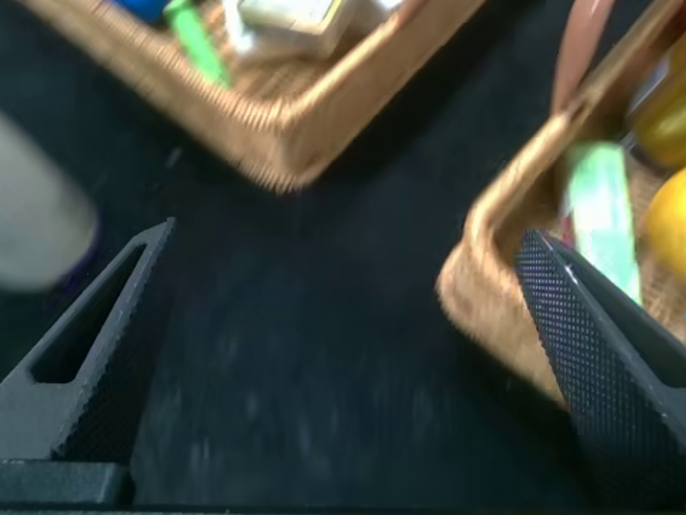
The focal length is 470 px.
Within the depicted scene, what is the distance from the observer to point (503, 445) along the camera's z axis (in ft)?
0.742

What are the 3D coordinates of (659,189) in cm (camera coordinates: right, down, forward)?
(16.1, -3.4, 24.5)

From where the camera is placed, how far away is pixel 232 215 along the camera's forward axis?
0.897 feet

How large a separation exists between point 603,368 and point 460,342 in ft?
0.500

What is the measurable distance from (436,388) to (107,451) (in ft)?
0.598

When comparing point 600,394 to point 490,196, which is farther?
point 490,196

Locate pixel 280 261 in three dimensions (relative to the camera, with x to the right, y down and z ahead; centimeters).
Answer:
(-3.6, 0.2, 26.2)

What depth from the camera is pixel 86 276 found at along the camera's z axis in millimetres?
260

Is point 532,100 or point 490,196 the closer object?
point 490,196

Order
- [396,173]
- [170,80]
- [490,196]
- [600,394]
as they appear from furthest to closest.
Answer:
[396,173], [170,80], [490,196], [600,394]

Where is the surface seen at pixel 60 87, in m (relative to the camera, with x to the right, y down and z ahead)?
(-0.197, -0.118, 0.311)

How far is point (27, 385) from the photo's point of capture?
0.076 m

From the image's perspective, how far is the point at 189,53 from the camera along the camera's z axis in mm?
298

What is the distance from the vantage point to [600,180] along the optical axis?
0.815 ft

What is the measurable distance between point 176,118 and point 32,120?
0.334 ft

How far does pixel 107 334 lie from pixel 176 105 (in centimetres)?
22.4

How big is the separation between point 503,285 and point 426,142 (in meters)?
0.131

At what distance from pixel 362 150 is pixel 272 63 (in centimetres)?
8.5

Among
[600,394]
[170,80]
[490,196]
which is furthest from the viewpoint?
[170,80]

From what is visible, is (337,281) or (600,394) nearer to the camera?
(600,394)

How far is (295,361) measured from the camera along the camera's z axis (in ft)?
0.794

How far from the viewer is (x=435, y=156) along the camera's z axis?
0.286m

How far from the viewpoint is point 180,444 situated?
0.747 feet
